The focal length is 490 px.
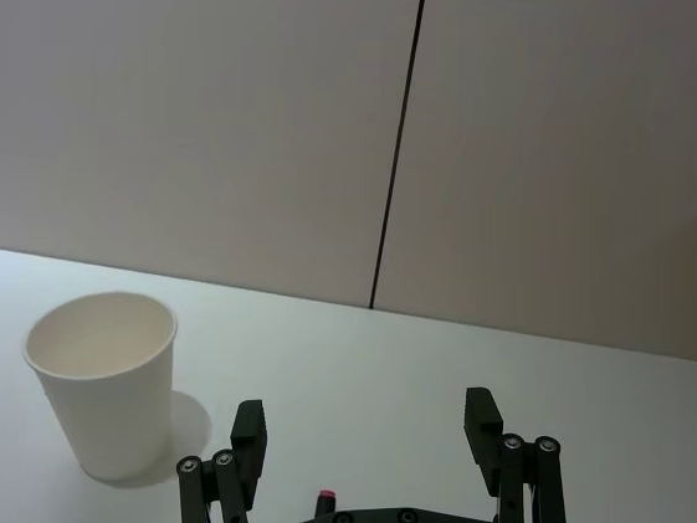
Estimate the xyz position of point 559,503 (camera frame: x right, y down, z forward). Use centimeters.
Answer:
(5.8, 6.6, 13.1)

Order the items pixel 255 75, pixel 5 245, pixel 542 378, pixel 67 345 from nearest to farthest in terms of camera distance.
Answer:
pixel 67 345 → pixel 255 75 → pixel 542 378 → pixel 5 245

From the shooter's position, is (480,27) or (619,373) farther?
(619,373)

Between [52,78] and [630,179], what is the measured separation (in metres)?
0.531

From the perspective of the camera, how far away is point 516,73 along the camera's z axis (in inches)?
15.40

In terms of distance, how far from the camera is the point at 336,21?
1.300 ft

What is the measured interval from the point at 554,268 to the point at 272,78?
0.314 metres

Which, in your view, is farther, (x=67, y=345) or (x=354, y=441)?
(x=354, y=441)

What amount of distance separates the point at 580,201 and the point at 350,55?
0.238 m

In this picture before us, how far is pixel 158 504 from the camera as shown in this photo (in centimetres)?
33.4

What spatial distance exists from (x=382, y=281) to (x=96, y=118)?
0.321m

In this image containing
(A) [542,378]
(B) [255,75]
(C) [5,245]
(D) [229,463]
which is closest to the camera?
(D) [229,463]

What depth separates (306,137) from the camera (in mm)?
446

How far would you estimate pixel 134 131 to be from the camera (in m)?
0.471

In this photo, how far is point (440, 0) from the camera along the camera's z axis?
0.376 meters

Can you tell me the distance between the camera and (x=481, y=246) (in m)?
0.468

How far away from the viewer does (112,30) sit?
42.9 centimetres

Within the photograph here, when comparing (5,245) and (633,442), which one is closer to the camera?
(633,442)

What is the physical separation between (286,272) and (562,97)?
0.306m

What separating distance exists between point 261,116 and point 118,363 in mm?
241

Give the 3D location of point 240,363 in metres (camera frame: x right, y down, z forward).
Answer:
(-0.101, 0.095, 0.456)

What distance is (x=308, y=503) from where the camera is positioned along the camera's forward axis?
0.347 metres

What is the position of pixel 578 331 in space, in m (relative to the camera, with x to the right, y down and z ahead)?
(0.235, 0.071, 0.495)
